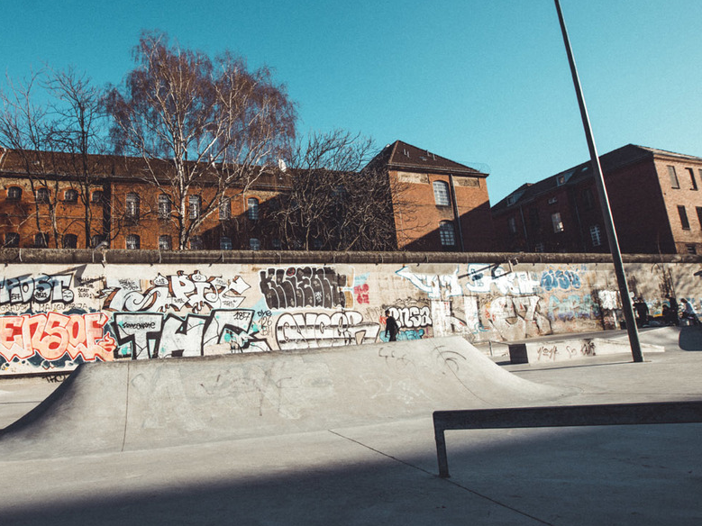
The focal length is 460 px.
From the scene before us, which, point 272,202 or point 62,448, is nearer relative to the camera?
point 62,448

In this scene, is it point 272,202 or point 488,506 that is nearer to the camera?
point 488,506

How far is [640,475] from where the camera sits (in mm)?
3270

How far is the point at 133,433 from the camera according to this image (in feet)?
15.3

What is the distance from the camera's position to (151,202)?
2547cm

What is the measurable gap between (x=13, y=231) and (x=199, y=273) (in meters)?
20.6

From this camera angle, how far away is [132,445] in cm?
452

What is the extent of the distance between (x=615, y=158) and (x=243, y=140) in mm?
33576

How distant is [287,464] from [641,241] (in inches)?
1639

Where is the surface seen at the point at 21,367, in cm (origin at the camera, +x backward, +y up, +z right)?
(-1162, -290, -917)

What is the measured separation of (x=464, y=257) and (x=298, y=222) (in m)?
9.99

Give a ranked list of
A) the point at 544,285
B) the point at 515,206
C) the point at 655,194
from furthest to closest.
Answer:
the point at 515,206, the point at 655,194, the point at 544,285

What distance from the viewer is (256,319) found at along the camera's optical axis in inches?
591

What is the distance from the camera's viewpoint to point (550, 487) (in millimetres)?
3018

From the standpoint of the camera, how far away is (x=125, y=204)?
27.4 m

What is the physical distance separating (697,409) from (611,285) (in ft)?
71.5

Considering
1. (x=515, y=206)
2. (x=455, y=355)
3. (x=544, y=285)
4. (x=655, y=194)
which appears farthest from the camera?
(x=515, y=206)

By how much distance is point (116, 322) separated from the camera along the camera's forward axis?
42.4ft

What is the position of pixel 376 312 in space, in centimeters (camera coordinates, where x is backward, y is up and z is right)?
(-1710, -180, 79)

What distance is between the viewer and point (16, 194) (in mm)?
27616

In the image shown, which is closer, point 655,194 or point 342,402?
point 342,402

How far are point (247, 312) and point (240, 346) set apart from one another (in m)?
1.11

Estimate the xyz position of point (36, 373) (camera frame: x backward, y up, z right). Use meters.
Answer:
(-11.74, -3.09, -8.79)
